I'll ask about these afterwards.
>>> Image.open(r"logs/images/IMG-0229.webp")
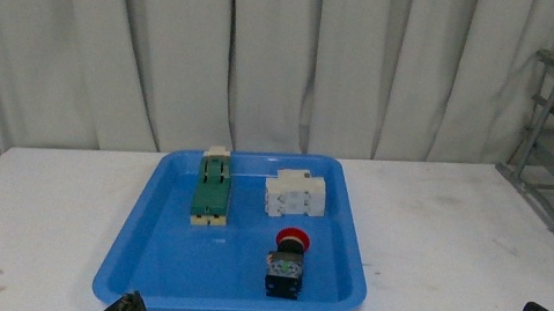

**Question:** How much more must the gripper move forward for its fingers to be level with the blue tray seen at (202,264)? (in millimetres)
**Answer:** That'd be 336 mm.

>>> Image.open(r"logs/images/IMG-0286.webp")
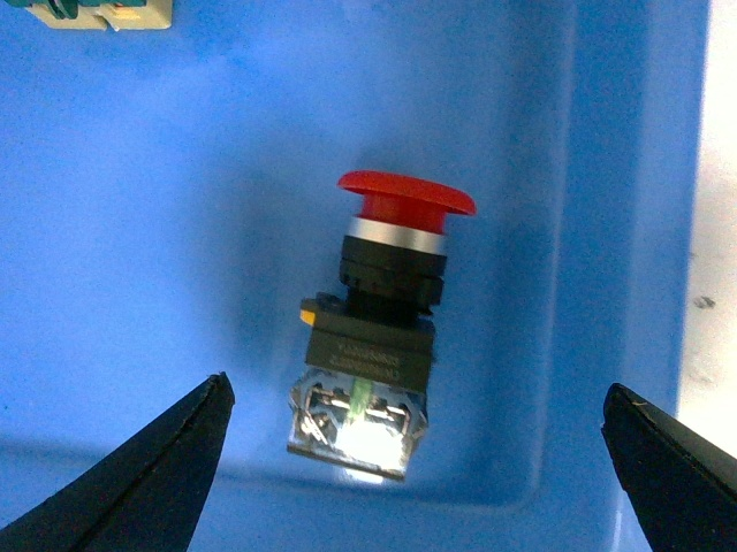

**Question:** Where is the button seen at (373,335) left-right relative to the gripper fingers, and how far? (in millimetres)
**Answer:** Roughly 7 mm left.

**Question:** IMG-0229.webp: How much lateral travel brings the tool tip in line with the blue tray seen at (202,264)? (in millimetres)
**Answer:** It's 98 mm left.

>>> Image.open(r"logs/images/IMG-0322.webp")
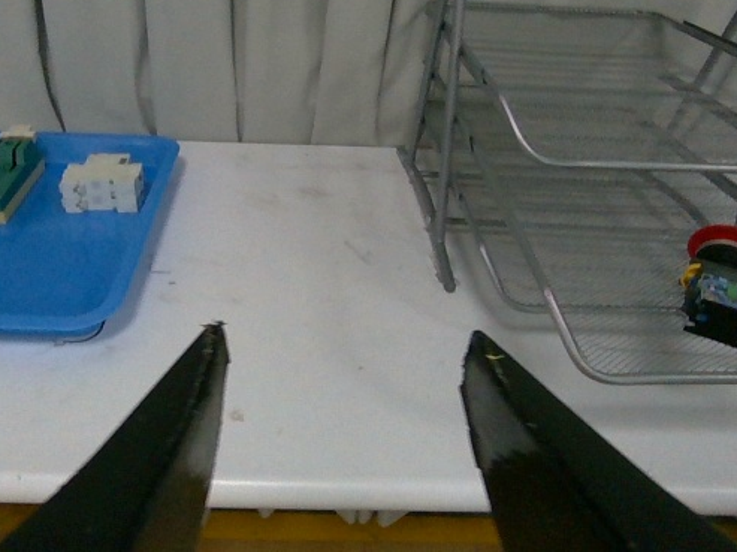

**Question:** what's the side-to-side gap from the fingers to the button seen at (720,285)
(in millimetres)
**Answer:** Just about 253 mm right.

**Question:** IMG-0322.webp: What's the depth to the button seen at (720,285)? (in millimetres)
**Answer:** That's 353 mm.

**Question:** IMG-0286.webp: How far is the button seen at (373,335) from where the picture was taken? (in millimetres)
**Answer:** The button seen at (373,335) sits about 119 mm away.

